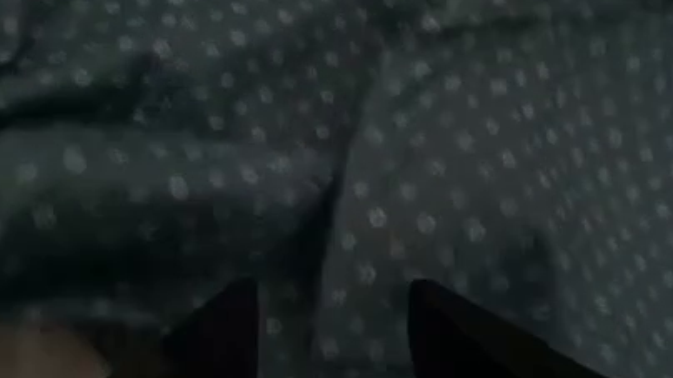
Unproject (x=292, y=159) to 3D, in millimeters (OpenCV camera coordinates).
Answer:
(-10, -6, 118)

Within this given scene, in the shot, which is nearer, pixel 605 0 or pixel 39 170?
pixel 39 170

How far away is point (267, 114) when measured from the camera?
0.134 metres

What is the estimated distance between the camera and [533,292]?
123 millimetres

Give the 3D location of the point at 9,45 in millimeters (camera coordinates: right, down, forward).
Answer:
(-68, -30, 108)

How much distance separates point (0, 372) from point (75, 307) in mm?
20

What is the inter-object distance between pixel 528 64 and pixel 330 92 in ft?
0.171

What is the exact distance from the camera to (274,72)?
13.5cm

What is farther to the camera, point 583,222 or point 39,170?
point 583,222

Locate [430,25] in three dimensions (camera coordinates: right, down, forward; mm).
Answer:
(24, -42, 143)

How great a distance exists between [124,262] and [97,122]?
0.105 ft

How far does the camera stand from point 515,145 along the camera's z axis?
13.2cm

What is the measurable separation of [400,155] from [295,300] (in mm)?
40

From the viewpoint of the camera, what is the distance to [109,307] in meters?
0.109

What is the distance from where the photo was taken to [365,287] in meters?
0.114

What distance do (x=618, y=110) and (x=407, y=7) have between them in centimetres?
6.6

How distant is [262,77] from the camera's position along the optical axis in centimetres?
13.4

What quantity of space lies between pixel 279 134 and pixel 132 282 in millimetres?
50

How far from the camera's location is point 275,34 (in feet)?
0.439

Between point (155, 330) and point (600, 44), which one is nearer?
point (155, 330)

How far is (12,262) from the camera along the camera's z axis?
0.097m
